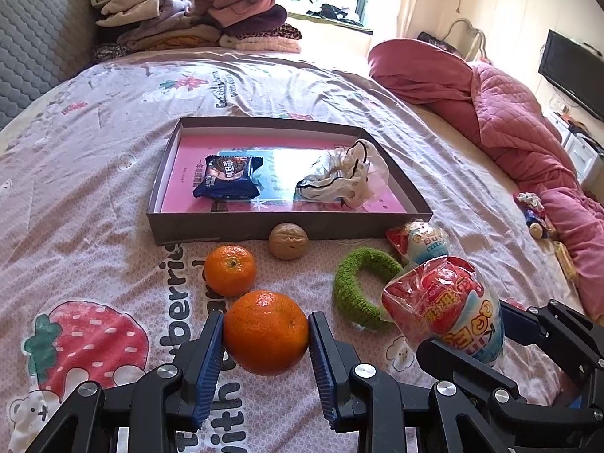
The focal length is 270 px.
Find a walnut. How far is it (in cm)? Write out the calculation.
Position in the image: (288, 240)
Edges: (268, 242), (309, 242)
Size in the image = 309 − 268 = 41 px
True size ≈ 3.5 cm
Depth = focal length × true size / size in the image = 270 × 3.5 / 41 = 23.0 cm
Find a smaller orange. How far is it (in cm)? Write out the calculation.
Position in the image: (229, 269)
Edges: (204, 267), (256, 274)
Size in the image = √((256 − 204)² + (274 − 267)²) = 52 px
True size ≈ 4.0 cm
Depth = focal length × true size / size in the image = 270 × 4.0 / 52 = 20.8 cm
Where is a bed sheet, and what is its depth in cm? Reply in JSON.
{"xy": [96, 166], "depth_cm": 30.1}
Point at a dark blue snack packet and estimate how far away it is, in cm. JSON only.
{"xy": [229, 176], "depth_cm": 27.6}
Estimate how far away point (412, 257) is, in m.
0.230
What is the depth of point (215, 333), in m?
0.102
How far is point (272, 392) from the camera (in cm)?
16.8
